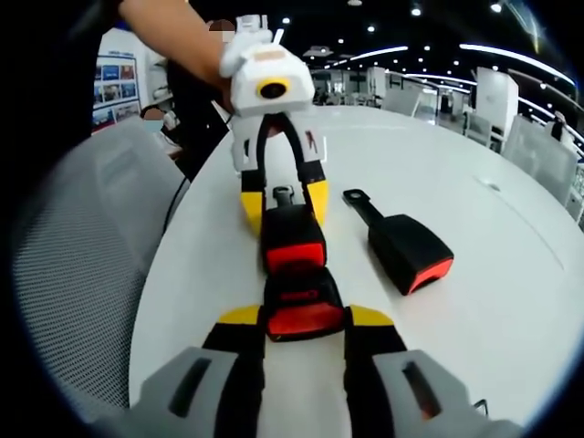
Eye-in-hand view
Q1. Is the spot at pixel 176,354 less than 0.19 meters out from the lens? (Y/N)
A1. Y.

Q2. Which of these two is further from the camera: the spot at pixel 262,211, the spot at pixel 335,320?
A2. spot at pixel 262,211

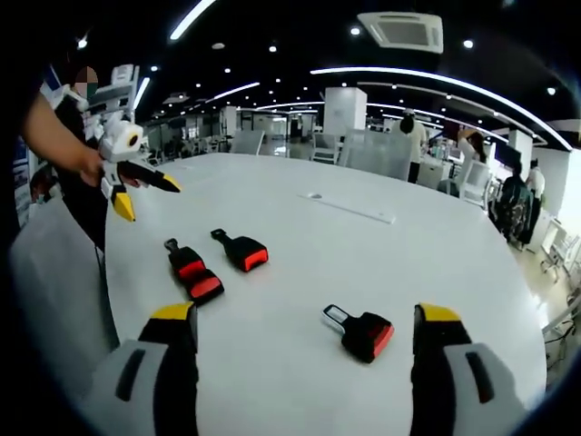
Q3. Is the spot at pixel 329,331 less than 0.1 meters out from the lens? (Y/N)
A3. N.

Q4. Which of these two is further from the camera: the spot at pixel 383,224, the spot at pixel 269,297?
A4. spot at pixel 383,224

